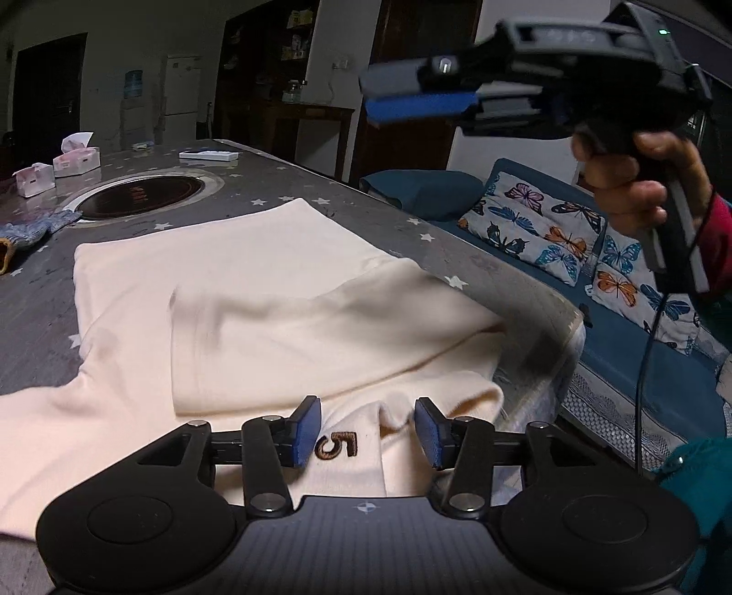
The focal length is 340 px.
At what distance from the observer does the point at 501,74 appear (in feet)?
0.345

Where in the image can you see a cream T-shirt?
[220,293]

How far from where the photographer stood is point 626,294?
1118 millimetres

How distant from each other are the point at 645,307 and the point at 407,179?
114.8 cm

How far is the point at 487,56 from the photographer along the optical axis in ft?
0.325

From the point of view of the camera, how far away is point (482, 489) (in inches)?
2.48

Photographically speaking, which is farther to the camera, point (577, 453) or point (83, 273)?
point (83, 273)

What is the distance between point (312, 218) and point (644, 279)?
1.412m

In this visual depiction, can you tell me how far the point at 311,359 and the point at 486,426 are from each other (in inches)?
4.59

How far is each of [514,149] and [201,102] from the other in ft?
13.940

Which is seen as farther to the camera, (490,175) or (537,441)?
(490,175)

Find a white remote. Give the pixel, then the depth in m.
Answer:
(208, 156), 0.640 m

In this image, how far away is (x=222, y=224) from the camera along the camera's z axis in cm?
33.5

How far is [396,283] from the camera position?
0.265 meters

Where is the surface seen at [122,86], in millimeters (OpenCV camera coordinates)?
(-3167, -3038, 2682)

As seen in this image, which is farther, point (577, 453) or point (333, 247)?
point (333, 247)

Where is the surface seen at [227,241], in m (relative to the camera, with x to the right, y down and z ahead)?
(-0.137, -0.078, 0.305)

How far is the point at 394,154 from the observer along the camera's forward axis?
7.637ft

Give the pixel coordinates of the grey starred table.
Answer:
[375, 215]

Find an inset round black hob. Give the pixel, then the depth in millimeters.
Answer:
(140, 199), 418 millimeters

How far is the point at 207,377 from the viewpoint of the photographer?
0.165m
